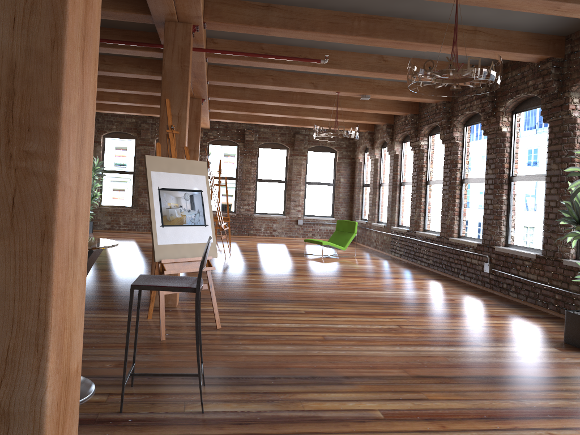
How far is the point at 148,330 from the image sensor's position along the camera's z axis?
14.7ft

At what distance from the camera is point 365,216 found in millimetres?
14450

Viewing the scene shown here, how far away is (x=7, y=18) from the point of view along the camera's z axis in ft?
3.48

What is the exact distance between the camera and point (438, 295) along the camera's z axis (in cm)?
695

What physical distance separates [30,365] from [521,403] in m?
3.17

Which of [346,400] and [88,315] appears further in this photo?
[88,315]

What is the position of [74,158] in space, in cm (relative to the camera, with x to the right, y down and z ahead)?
(-51, -8, 118)

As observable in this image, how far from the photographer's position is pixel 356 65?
23.7ft

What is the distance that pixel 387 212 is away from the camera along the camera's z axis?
1264 centimetres

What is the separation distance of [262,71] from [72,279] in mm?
7625

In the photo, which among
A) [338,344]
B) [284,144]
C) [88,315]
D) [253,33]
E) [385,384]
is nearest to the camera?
[385,384]

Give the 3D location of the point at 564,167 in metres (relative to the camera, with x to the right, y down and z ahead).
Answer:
(3.33, -0.32, 6.08)

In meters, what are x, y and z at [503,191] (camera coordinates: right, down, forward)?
(3.17, -0.04, 7.45)

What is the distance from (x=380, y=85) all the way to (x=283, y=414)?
689 centimetres

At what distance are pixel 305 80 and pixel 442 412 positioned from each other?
6485 mm

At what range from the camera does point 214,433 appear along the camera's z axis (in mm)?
2639

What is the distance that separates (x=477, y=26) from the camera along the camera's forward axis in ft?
19.5

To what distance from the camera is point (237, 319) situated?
16.6ft

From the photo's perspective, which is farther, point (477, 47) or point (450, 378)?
point (477, 47)

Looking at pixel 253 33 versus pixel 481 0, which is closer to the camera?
pixel 481 0

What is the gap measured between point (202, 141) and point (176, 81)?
9.11 meters

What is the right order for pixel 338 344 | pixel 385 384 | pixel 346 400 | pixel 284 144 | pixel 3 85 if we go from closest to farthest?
1. pixel 3 85
2. pixel 346 400
3. pixel 385 384
4. pixel 338 344
5. pixel 284 144

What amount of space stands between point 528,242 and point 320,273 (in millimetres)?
3248
